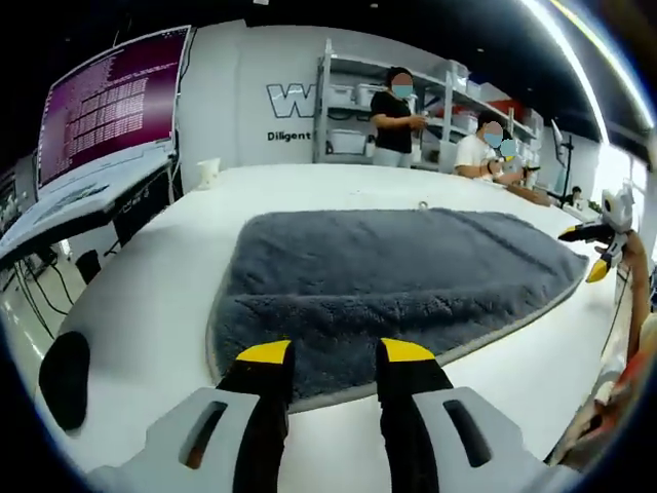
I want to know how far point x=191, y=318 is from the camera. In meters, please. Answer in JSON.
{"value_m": 0.150}
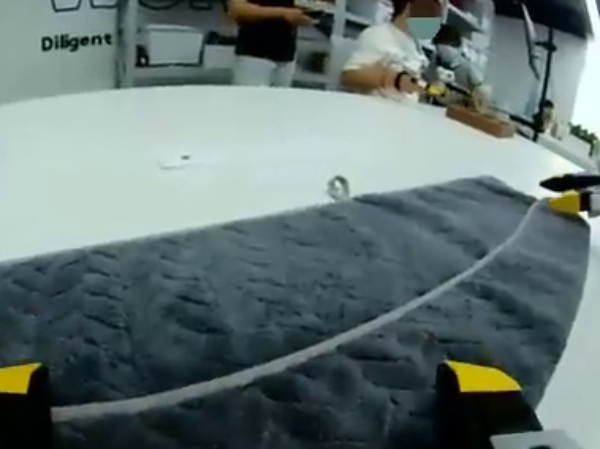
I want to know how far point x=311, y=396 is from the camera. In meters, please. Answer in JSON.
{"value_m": 0.129}
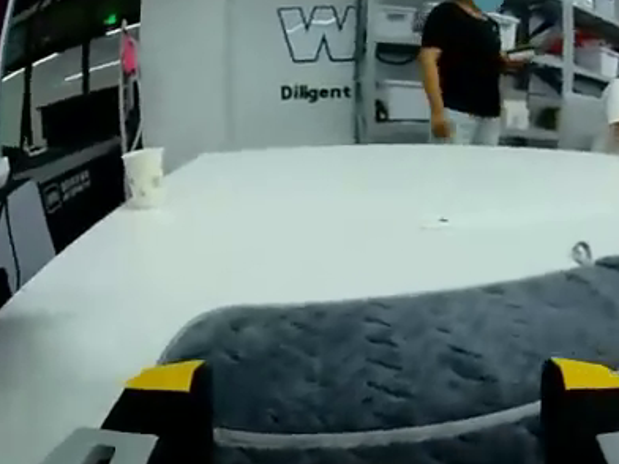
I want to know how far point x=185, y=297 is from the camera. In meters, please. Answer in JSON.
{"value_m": 0.259}
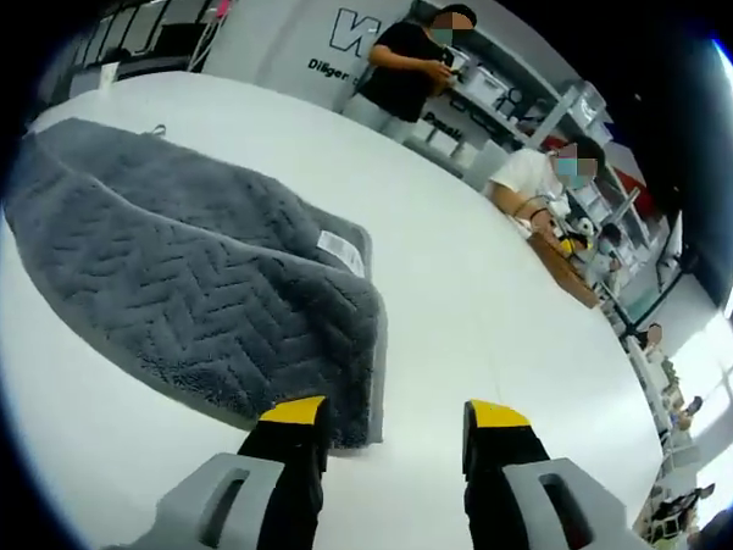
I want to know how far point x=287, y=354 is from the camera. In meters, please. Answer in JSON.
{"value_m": 0.135}
